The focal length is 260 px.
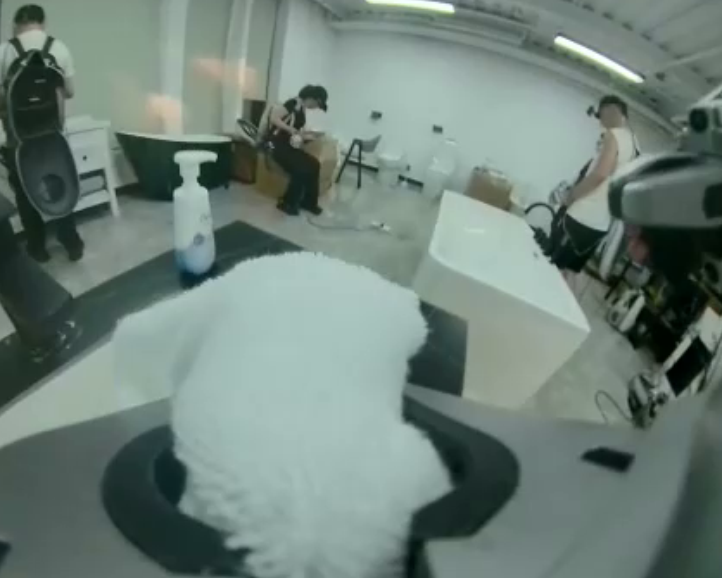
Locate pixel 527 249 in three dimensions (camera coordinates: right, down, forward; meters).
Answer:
(1.097, -0.231, 1.605)

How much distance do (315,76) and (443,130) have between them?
7.766 ft

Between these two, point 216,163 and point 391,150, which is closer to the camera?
point 216,163

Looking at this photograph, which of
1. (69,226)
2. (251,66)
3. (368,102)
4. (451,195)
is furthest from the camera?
(368,102)

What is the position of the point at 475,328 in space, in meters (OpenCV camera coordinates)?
(0.485, 0.172, 1.097)

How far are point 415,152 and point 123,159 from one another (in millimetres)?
4294

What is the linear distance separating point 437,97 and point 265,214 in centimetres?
355.9

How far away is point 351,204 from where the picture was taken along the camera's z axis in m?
2.936

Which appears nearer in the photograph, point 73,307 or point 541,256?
point 73,307

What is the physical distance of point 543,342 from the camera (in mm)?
1026

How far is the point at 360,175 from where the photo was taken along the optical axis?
3566mm

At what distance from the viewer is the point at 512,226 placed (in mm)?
1917

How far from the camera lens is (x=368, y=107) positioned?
3.991 m

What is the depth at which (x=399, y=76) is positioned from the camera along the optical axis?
3.553m

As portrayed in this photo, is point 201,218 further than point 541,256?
No

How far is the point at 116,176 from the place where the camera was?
65.53 inches

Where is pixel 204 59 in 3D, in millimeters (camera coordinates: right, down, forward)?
(-1690, -2628, 1921)

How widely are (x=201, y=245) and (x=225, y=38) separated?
3.644 meters

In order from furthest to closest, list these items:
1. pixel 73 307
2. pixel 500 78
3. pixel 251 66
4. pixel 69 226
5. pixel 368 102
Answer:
pixel 368 102 > pixel 500 78 > pixel 251 66 > pixel 69 226 > pixel 73 307

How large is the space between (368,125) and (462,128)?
1.619 m

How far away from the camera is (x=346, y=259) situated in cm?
194.9

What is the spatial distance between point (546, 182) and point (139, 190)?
18.411 ft

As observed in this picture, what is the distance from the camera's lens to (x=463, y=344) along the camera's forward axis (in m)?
0.389
